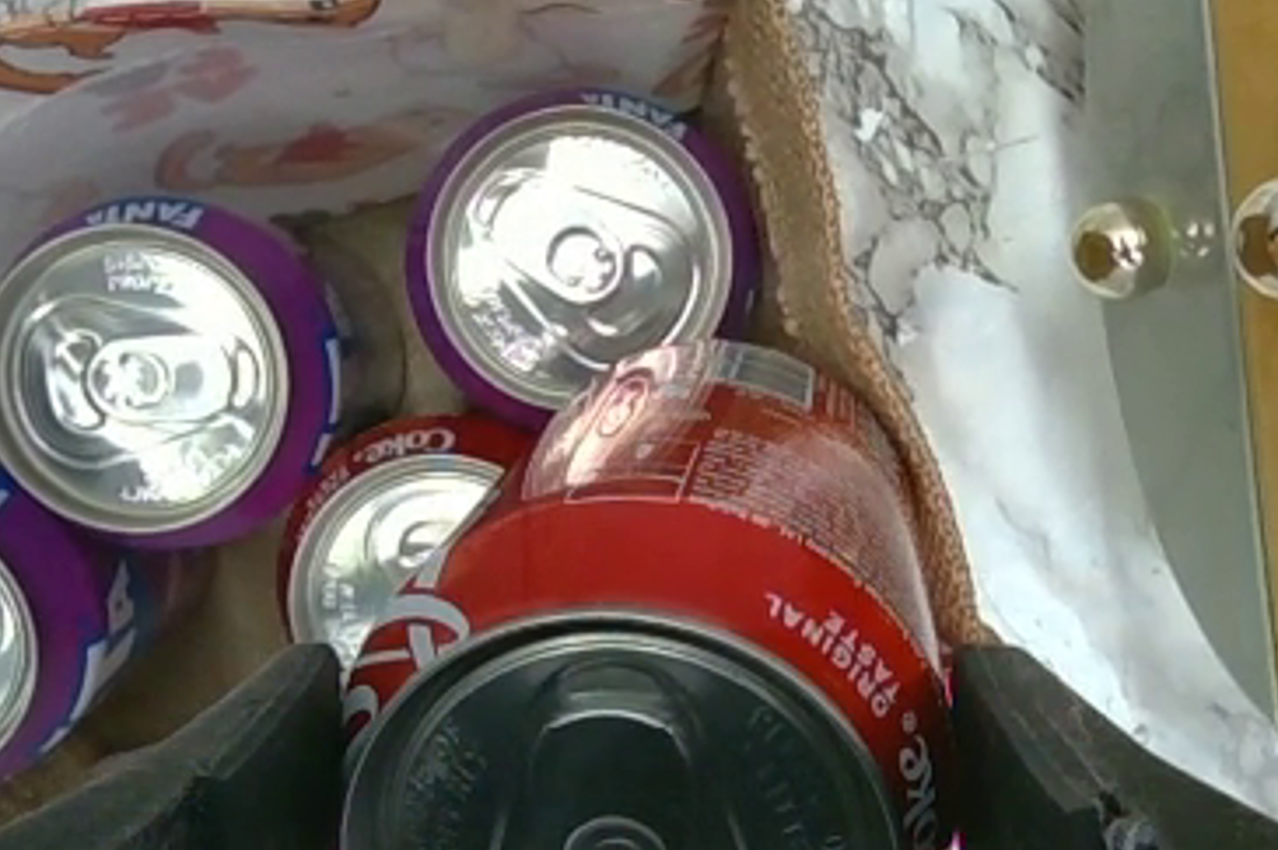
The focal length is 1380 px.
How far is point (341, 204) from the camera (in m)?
0.337
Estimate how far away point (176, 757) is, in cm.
10.7
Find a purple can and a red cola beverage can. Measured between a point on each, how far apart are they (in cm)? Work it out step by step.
Purple can: at (586, 225), depth ≈ 24.4 cm
Red cola beverage can: at (649, 823), depth ≈ 12.4 cm
Difference in the image plane ≈ 7.9 cm
Depth difference = 24.4 - 12.4 = 12.0 cm
Straight-line distance = √(difference in the image plane² + depth difference²) = √(7.9² + 12.0²) = 14.4 cm
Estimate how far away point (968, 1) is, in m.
0.357
